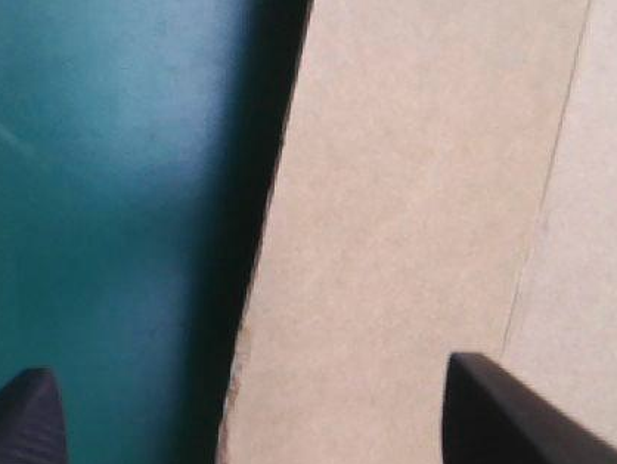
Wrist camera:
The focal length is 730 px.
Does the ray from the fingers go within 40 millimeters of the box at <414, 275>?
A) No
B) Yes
A
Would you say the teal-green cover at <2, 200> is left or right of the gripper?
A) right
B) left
B
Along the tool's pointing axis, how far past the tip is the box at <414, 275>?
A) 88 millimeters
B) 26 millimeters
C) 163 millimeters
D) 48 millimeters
A
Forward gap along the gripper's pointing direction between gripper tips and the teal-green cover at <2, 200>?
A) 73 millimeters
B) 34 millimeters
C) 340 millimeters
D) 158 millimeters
A
